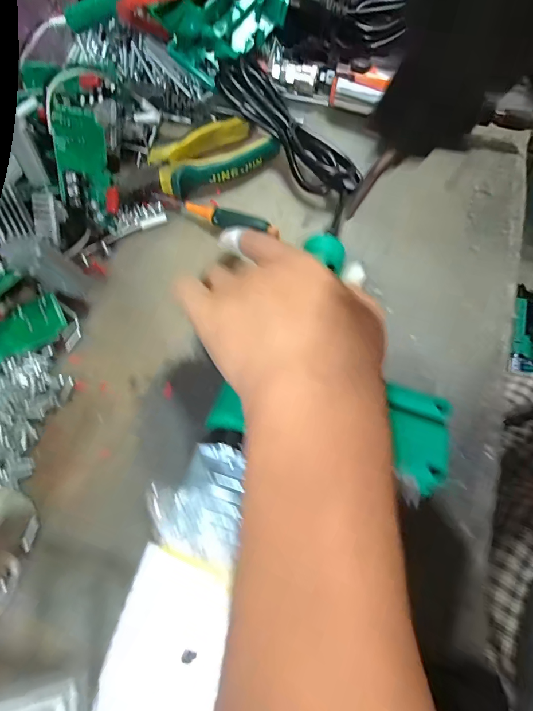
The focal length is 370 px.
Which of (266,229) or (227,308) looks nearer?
(227,308)

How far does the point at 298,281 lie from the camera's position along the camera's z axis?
0.593ft

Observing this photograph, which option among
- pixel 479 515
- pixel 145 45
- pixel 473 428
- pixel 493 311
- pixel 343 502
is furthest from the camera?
pixel 145 45

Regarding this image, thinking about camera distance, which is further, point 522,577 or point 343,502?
point 522,577

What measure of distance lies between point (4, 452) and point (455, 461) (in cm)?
25.9

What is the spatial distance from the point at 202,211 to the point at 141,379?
0.144 meters

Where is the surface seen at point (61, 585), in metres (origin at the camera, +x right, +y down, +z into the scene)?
(-0.104, 0.116, 0.187)

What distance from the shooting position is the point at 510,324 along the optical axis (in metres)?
0.270

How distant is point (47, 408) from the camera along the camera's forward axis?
22.0cm

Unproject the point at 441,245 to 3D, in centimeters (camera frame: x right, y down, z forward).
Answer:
(14.2, -8.9, 30.2)

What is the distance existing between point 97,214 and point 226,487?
0.695 ft

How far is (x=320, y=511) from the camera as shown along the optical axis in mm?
117

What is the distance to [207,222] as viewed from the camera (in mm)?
296

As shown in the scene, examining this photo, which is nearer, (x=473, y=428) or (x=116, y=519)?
(x=116, y=519)

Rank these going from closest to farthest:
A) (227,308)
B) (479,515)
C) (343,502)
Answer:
(343,502) → (227,308) → (479,515)

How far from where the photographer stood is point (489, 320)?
0.269 m

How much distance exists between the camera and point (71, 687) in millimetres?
143

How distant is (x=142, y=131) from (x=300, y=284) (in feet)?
0.819

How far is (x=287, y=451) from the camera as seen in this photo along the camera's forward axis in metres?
0.131

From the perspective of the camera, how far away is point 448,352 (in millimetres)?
253

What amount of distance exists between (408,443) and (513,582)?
0.166 metres

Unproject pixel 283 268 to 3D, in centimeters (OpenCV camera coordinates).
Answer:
(0.9, -4.5, 19.3)

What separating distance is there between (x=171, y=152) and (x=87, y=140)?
63mm
